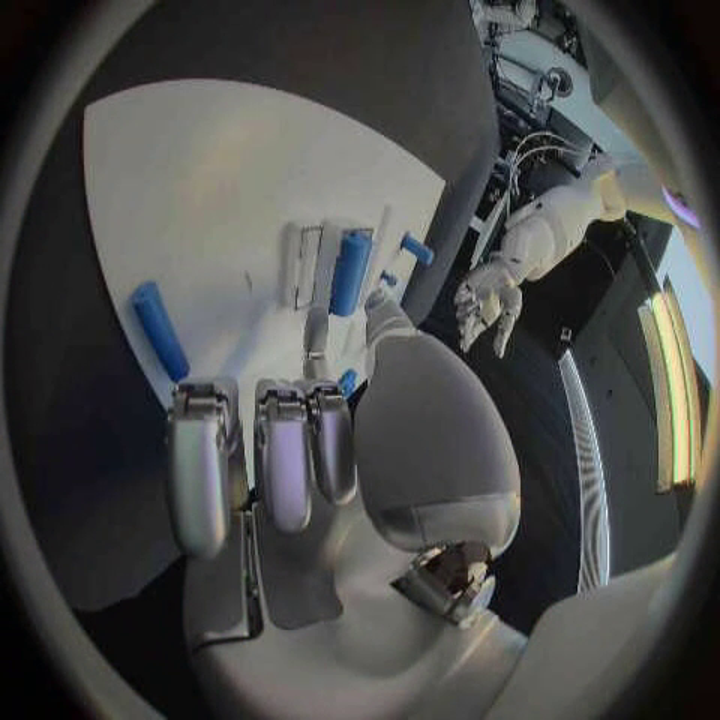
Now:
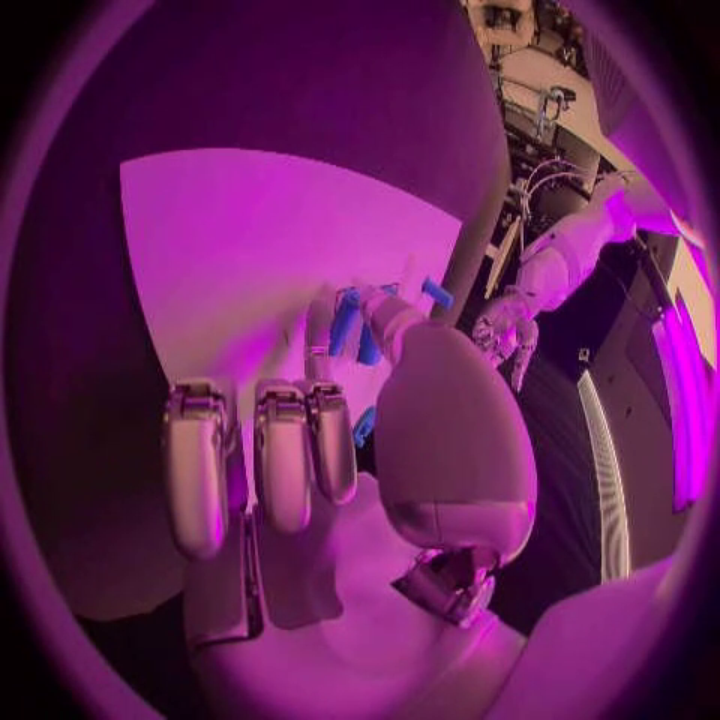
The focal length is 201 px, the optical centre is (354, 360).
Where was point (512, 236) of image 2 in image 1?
[498, 211]
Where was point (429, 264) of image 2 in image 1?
[410, 220]
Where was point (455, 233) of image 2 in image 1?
[439, 191]
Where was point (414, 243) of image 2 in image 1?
[393, 193]
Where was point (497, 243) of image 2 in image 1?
[483, 216]
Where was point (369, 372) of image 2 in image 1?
[345, 328]
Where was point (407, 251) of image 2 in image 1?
[385, 200]
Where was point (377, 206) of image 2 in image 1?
[351, 145]
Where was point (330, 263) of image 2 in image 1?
[298, 201]
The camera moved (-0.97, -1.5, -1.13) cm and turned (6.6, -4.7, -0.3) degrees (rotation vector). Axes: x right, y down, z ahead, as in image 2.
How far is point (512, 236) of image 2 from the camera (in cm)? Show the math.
Same point in image 1: (498, 211)
Lens distortion: too large to triangulate
Depth ≈ 113.8 cm
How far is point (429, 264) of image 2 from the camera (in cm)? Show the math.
Same point in image 1: (410, 220)
Lens distortion: too large to triangulate
Depth ≈ 26.9 cm
